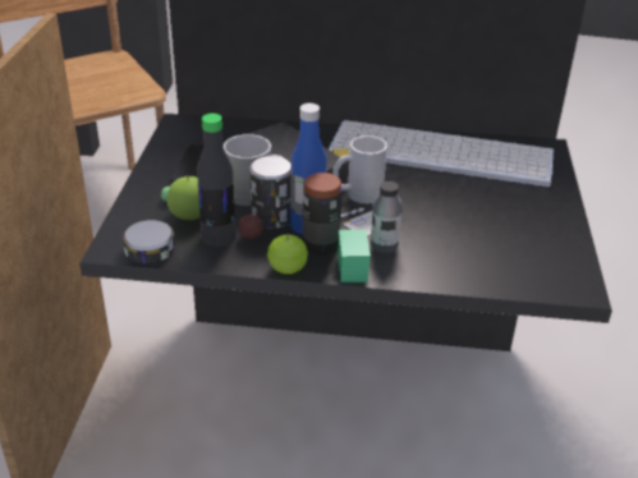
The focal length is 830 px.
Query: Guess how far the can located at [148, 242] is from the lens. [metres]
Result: 1.38
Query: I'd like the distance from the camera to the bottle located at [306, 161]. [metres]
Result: 1.38
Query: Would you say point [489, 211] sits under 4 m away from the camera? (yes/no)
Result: yes
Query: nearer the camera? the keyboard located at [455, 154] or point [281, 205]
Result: point [281, 205]
